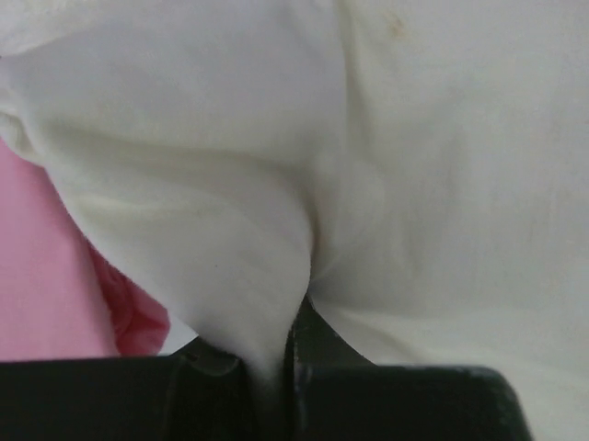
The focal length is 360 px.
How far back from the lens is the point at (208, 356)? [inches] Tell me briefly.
It's 2.8 inches away.

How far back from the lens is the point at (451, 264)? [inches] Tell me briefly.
It's 5.7 inches away.

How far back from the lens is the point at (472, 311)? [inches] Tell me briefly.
It's 5.8 inches away.

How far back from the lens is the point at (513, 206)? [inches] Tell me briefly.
It's 5.2 inches away.

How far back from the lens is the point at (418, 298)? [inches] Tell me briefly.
It's 6.0 inches away.

